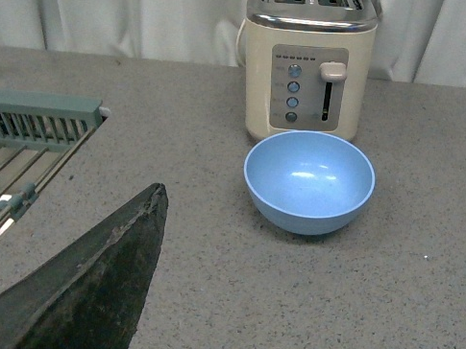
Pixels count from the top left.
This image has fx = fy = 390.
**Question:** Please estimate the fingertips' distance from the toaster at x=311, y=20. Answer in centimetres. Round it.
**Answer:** 34 centimetres

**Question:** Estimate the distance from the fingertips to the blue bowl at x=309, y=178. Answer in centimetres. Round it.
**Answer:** 36 centimetres

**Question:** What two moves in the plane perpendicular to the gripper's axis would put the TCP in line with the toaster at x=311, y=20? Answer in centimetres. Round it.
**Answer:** 2 centimetres to the right / 4 centimetres down

